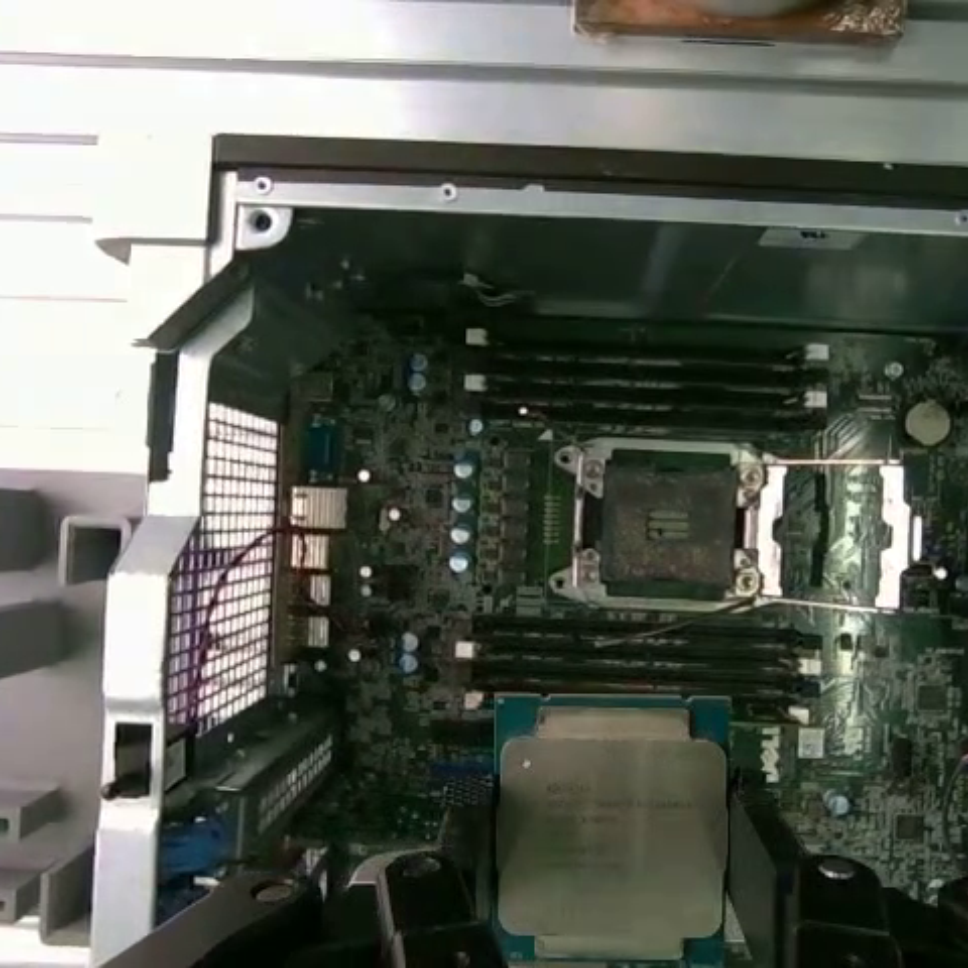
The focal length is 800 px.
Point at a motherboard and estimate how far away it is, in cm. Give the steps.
Pixel: (599, 505)
Opposite edges: (295, 570), (964, 619)
Size in the image = √((964 − 295)² + (619 − 570)²) = 671 px
Physical size ≈ 29.7 cm
Depth = focal length × physical size ÷ size in the image = 800 × 29.7 ÷ 671 = 35.4 cm
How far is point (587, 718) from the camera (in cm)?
15.5
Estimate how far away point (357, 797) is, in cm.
35.5
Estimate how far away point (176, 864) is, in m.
0.231
